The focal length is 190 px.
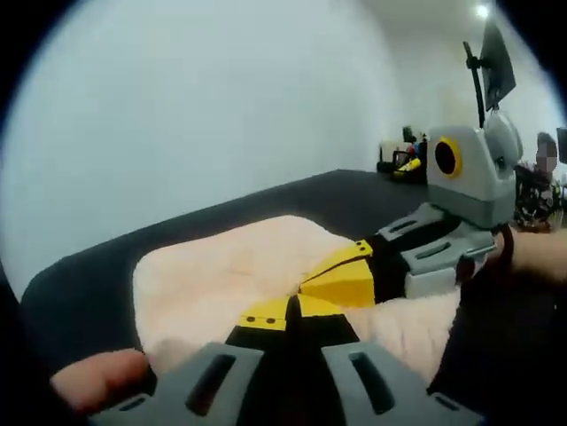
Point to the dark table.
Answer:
(89, 284)

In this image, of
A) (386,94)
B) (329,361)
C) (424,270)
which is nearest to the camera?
(329,361)

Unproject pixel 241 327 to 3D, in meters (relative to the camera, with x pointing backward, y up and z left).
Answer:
(-0.073, -0.051, 0.021)

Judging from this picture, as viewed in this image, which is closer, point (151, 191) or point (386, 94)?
point (151, 191)

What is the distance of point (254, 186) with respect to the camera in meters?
0.508

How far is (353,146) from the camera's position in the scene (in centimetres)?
83.9

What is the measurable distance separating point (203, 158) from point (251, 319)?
399 mm

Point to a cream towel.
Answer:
(221, 276)

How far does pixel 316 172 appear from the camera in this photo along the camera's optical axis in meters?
0.679

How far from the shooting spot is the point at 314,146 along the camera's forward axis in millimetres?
643

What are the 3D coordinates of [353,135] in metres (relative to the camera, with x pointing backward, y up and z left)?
(-0.822, 0.390, -0.326)

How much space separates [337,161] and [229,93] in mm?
525

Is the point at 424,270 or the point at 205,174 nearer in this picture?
the point at 424,270

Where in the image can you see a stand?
(478, 90)

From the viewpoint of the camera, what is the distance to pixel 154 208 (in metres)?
0.329

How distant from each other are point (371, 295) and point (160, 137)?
0.434 metres

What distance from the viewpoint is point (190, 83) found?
31.1 cm

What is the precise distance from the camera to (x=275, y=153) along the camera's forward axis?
53.5 cm

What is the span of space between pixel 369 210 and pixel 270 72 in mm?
488

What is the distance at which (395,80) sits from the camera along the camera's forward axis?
4.059ft
